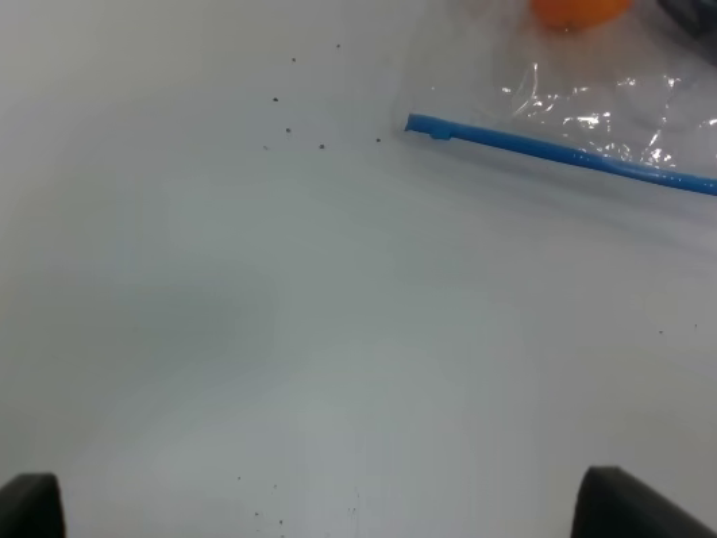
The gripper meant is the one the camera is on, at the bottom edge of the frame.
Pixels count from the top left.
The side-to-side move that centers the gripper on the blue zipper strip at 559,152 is 6 inches to the right.
